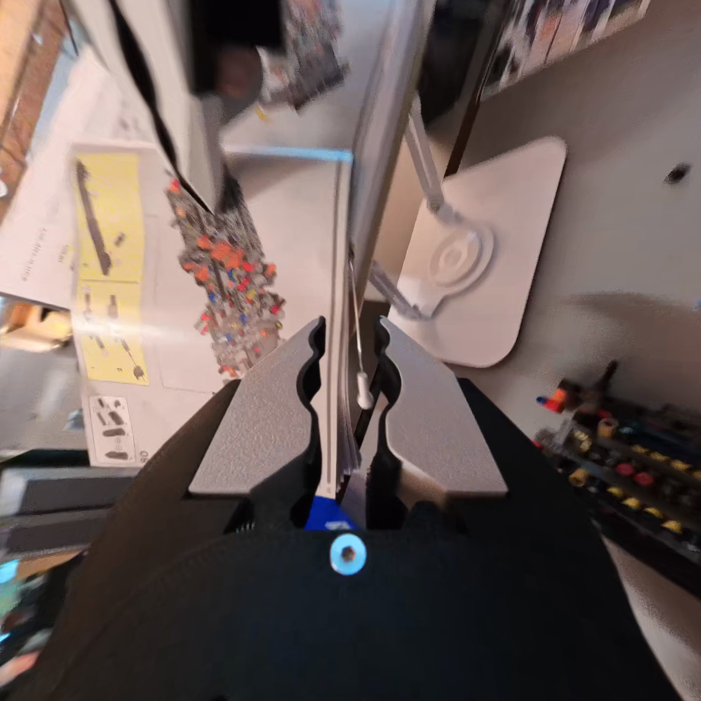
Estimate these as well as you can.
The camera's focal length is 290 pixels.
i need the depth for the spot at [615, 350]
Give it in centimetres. 20.7 cm.
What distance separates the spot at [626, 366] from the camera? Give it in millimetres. 200 mm.
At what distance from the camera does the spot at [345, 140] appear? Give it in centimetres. 19.1 cm.
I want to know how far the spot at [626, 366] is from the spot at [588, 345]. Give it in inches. 1.0 in.
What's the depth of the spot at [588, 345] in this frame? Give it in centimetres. 21.9 cm.
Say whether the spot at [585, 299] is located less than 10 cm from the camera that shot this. No.
